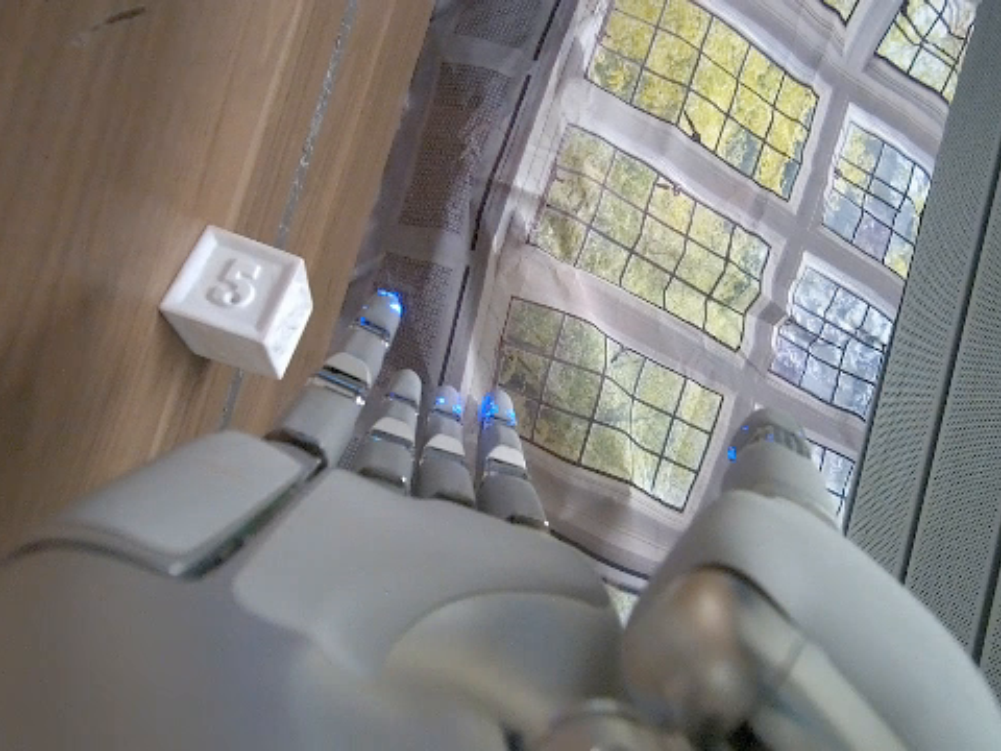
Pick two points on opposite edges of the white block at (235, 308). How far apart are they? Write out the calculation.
Physical size: about 6.6 cm
Opposite edges: (217, 359), (260, 243)
Apparent size = sqrt((260 - 217)^2 + (359 - 243)^2) = 124 px
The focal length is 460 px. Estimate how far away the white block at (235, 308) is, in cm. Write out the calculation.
Depth = focal length * physical size / apparent size = 460 * 6.6 / 124 = 24.5 cm
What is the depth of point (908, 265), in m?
0.746
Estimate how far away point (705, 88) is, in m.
0.644
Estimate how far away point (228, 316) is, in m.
0.245
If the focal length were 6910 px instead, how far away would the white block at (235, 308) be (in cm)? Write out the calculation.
Depth = focal length * physical size / apparent size = 6910 * 6.6 / 124 = 367.8 cm
